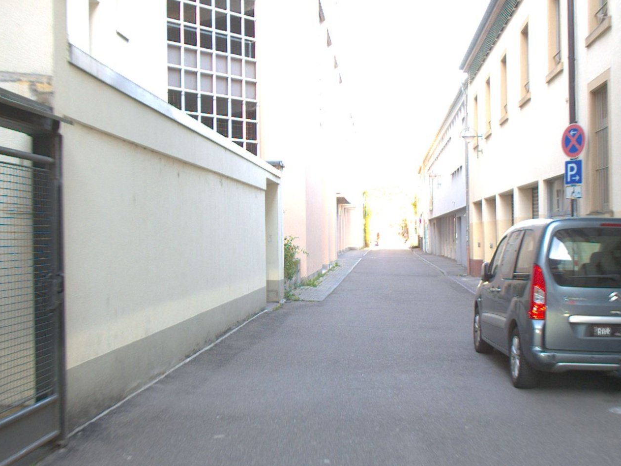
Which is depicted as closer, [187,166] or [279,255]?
[187,166]

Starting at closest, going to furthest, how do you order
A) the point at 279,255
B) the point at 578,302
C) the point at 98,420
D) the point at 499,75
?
the point at 98,420 < the point at 578,302 < the point at 279,255 < the point at 499,75

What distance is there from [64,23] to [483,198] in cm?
2367

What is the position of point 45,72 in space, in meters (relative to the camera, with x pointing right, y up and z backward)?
(-1.99, 1.15, -6.05)

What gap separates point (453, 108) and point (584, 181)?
25745mm

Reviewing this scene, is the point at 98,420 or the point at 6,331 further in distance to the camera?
the point at 98,420

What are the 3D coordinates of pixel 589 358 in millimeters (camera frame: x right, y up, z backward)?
(2793, -1195, -7845)

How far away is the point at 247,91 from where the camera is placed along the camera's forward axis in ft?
80.4

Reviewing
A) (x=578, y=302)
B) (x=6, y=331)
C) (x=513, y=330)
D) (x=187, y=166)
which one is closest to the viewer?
(x=6, y=331)

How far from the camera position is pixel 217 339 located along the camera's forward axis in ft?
37.9

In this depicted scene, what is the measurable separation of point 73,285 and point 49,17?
6.45 ft

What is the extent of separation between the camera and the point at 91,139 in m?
6.84

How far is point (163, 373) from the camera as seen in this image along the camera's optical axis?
881 centimetres

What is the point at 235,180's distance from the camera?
524 inches

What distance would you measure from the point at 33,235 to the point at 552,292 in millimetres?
4943

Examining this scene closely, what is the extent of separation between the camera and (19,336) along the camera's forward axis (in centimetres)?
601

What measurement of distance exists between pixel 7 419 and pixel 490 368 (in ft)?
18.4

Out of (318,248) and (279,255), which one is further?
(318,248)

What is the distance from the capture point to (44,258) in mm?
5868

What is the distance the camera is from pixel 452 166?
41.1m

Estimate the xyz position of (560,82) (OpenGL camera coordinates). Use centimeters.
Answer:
(519, 296, -1628)

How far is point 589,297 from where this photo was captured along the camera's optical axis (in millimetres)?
7899

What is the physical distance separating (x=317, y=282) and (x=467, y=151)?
1114 centimetres
